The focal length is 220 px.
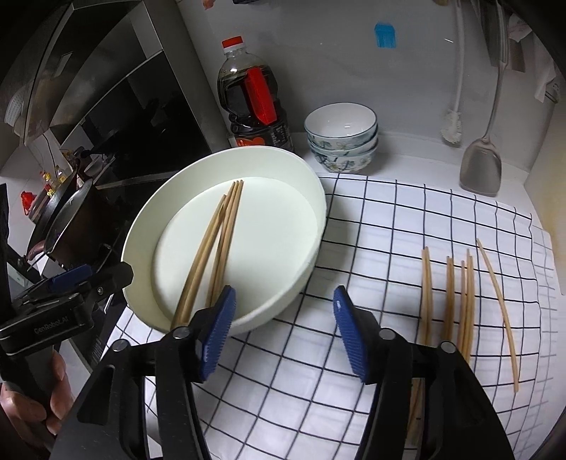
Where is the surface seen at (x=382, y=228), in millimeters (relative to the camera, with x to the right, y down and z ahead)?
(137, -18, 282)

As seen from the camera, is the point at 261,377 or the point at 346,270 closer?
the point at 261,377

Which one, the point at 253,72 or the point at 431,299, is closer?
the point at 431,299

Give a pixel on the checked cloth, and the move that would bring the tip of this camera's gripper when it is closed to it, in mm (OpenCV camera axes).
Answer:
(389, 230), offset (145, -52, 149)

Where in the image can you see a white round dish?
[311, 198]

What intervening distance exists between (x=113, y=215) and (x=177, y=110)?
0.265 metres

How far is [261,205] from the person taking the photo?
1.061 ft

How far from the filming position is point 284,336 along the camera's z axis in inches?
9.12

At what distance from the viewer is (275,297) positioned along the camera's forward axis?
0.176 metres

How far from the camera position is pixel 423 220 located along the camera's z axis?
0.880 ft

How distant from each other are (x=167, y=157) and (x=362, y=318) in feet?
1.792

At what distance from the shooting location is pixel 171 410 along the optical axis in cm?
4.1

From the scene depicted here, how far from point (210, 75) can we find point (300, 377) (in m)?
0.535

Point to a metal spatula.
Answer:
(481, 170)

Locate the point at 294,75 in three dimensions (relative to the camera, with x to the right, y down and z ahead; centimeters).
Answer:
(1.8, -30.1, 31.2)

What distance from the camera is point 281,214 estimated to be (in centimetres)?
30.5

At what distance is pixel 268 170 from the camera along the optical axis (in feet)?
1.115

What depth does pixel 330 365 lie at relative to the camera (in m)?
0.203

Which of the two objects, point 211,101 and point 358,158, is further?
point 211,101

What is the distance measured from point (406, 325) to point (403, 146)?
1.087 ft
